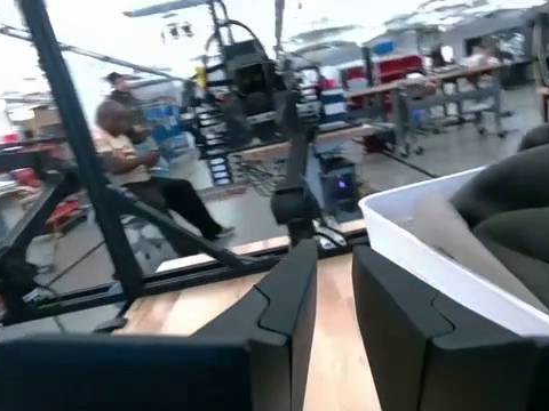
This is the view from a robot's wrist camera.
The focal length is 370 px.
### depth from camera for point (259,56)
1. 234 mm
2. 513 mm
2

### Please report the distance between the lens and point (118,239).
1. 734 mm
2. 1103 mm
1

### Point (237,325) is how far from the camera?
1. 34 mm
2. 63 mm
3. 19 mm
2

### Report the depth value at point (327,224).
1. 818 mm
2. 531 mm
1

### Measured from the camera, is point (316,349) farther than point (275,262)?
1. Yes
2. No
2

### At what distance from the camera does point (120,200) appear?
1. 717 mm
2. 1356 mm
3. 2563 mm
1

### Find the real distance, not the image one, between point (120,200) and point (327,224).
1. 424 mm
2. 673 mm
1

